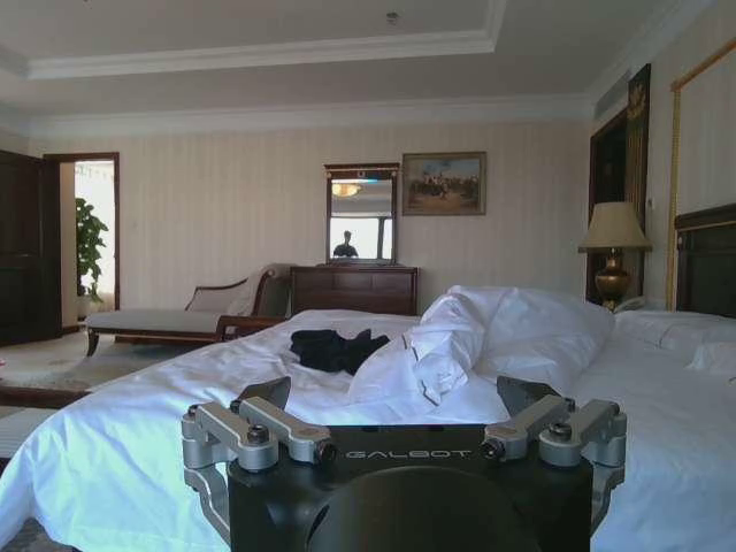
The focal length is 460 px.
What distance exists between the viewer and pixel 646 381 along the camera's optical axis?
1284mm

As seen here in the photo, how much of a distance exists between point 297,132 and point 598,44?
8.961ft

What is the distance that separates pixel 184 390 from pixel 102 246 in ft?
16.961

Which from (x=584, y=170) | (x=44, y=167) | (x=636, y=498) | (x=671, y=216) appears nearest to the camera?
(x=636, y=498)

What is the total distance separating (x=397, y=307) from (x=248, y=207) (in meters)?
1.910

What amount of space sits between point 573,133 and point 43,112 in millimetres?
5415

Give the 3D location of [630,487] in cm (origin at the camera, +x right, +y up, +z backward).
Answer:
(46.0, -36.1, -78.9)

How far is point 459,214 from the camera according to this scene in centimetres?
435.3

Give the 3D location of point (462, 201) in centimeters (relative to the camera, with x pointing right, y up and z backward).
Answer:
(89.9, 77.0, -433.8)

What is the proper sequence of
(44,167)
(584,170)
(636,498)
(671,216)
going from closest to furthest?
(636,498), (671,216), (584,170), (44,167)

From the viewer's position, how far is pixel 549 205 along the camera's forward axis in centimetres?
422.7

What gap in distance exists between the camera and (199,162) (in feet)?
15.503

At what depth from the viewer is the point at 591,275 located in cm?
406.0

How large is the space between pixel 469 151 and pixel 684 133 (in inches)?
78.96

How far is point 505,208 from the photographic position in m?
4.289

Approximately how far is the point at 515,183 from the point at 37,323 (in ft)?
17.044

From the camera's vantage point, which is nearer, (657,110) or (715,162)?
(715,162)

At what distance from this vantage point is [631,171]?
3.176 meters

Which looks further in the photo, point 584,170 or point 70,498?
point 584,170

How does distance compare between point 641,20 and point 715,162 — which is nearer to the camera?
point 715,162

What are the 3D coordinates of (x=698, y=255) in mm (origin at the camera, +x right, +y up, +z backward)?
(1692, 135, -2302)

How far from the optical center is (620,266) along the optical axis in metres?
2.933

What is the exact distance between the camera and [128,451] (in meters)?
0.856
